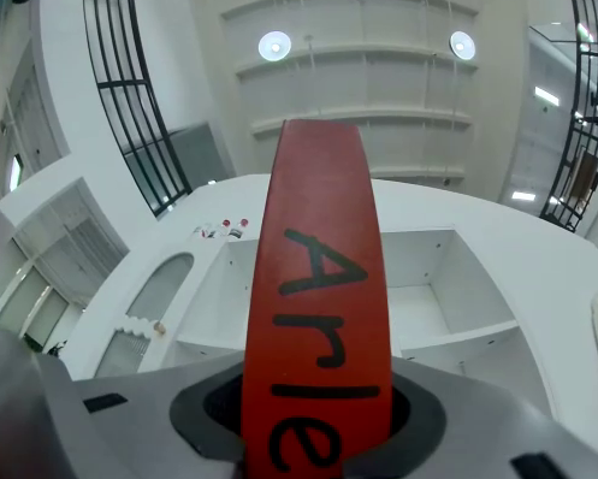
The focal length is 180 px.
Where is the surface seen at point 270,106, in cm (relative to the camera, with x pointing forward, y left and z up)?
(373.0, 67.6, 304.0)

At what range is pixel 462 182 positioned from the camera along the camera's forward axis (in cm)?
411.3

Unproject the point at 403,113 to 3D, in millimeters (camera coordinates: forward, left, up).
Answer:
(3442, -2341, 2942)

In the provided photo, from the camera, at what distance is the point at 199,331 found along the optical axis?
14.69 inches

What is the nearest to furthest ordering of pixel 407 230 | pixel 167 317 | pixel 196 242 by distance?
pixel 167 317 < pixel 407 230 < pixel 196 242

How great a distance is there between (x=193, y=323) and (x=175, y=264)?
0.792 feet

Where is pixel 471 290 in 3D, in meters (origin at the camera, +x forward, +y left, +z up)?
(0.345, -0.438, -0.122)

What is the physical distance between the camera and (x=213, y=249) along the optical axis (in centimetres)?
51.8

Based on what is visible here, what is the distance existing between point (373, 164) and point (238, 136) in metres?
3.214

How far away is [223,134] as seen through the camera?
3032 millimetres

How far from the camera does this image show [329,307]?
67 mm

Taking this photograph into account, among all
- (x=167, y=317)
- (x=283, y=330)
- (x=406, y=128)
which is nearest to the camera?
(x=283, y=330)

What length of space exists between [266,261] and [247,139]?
4.691 metres

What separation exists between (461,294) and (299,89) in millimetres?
4639

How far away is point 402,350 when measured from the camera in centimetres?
23.0

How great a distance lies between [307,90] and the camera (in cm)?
346.6

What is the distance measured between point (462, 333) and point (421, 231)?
0.979 feet

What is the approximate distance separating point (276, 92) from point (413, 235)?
14.983 ft

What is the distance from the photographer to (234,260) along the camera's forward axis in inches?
23.02

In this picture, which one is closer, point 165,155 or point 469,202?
point 469,202

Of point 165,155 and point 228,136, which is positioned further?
point 228,136

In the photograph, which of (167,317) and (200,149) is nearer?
(167,317)

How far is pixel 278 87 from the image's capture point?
3.462m
